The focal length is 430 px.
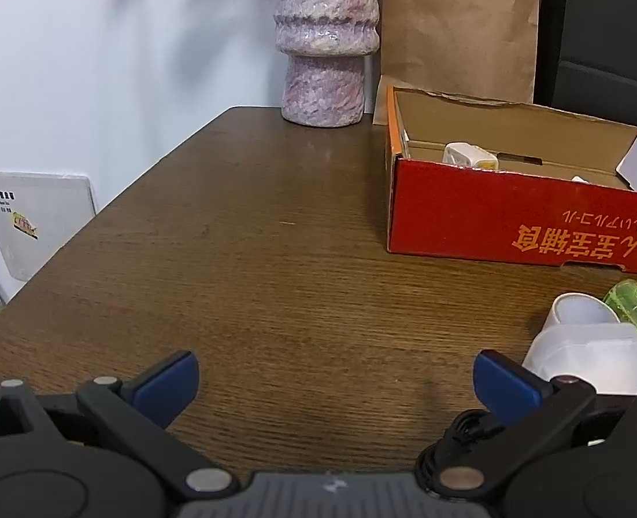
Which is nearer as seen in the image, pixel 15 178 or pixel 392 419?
pixel 392 419

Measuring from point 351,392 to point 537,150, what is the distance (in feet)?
1.30

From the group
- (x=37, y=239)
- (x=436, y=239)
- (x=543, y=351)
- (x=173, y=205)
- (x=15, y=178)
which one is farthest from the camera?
(x=37, y=239)

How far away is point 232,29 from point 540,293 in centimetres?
56.1

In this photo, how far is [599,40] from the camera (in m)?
0.39

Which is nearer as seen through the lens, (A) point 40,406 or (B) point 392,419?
(A) point 40,406

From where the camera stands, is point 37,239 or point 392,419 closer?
point 392,419

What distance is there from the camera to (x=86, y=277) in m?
0.27

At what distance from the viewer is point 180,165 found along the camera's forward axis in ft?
1.40

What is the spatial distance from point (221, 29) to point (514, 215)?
1.743ft

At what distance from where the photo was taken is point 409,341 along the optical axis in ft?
0.75

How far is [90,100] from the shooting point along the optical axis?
686 millimetres

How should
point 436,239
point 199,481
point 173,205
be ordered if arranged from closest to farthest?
point 199,481, point 436,239, point 173,205

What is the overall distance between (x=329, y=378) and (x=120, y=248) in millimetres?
190

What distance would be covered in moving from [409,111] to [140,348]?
14.56 inches

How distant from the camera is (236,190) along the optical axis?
0.38 metres

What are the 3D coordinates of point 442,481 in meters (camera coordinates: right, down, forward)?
(0.019, 0.035, 0.060)

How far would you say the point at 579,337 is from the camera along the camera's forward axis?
169 mm

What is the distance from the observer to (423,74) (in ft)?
1.66

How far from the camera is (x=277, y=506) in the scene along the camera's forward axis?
5.4 centimetres

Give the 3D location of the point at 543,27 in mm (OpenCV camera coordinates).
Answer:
(291, -301, 448)

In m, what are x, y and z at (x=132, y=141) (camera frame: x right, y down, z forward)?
(-0.342, -0.212, 0.718)

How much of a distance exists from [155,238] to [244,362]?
145mm
